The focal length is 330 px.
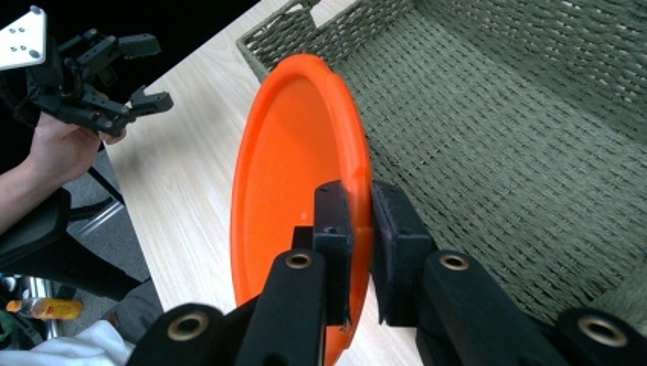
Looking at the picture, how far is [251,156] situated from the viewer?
24.3 centimetres

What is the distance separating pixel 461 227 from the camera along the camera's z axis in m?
0.313

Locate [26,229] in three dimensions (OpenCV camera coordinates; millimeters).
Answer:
(-387, 61, 430)

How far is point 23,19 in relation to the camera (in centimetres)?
30.2

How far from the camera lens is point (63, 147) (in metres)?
0.390

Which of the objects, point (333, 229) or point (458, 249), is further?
point (458, 249)

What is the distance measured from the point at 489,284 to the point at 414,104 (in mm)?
350

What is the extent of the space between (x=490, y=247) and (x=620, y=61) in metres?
0.202

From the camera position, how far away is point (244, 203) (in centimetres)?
24.8

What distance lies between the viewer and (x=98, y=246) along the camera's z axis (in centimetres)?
135.9

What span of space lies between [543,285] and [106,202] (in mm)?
1601

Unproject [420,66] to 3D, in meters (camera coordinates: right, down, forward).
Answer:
(0.119, -0.142, 0.404)

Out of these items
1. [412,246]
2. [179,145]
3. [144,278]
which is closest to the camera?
[412,246]

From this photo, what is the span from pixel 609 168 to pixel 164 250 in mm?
480

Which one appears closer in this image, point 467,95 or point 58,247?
point 467,95

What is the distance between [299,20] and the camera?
365 millimetres

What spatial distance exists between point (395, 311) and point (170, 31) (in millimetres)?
789

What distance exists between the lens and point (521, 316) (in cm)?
5.3

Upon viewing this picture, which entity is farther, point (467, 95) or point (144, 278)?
point (144, 278)

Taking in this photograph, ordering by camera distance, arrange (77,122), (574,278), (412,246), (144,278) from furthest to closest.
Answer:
1. (144,278)
2. (77,122)
3. (574,278)
4. (412,246)

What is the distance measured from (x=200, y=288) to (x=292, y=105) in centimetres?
26.7

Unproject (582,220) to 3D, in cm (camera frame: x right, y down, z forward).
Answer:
(22.6, 3.3, 28.7)

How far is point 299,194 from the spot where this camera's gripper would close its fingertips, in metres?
0.094

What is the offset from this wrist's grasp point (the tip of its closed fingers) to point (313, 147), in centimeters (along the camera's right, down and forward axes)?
(-1.4, -2.7, 7.9)

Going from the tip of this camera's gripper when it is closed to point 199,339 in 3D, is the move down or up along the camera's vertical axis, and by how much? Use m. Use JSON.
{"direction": "down", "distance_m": 0.018}

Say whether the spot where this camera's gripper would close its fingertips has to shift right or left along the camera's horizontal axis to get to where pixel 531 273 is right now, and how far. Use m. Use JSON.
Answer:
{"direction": "right", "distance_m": 0.169}

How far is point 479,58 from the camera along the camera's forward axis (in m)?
0.385
